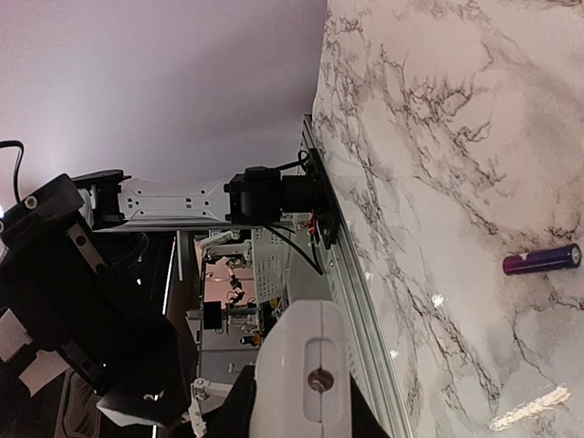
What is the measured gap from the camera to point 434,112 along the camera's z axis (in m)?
0.197

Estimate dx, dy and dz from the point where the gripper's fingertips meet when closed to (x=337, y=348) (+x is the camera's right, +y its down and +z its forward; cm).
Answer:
(0.9, -2.3, -3.2)

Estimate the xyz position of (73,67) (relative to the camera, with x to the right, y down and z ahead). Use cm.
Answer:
(-42.7, -30.0, 48.7)

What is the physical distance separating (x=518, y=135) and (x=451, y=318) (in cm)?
12.4

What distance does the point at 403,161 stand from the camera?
249mm

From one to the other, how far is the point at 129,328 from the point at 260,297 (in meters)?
0.912

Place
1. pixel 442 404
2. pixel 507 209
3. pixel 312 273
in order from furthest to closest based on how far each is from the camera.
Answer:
pixel 312 273 → pixel 442 404 → pixel 507 209

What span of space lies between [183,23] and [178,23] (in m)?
0.010

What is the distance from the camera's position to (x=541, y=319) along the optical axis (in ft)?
0.354

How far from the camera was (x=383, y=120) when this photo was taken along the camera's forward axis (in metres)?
0.283

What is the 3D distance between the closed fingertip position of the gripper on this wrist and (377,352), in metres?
0.242

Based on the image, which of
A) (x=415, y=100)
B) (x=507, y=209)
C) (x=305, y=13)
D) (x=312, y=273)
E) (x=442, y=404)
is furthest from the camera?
(x=312, y=273)

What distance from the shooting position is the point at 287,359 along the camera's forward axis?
59 millimetres

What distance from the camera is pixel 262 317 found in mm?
3156

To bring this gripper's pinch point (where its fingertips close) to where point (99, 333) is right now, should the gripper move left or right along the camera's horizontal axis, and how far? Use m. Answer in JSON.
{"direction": "left", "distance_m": 0.106}

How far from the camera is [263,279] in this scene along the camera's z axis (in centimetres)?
98.1

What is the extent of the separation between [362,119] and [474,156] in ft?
0.625

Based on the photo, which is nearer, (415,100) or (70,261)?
(70,261)

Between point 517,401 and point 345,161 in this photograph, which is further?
point 345,161

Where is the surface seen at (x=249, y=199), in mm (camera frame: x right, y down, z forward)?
(-52, -26, 464)

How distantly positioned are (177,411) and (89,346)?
82 mm

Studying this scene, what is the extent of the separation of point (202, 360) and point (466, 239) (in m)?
3.696

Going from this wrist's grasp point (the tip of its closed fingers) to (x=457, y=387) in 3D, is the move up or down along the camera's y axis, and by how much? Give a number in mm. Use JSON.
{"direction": "down", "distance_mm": 61}

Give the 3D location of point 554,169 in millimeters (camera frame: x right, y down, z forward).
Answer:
(120, -21, 103)

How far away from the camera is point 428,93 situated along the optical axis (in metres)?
0.202

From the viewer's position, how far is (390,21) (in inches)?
9.58

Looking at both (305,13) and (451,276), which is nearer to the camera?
(451,276)
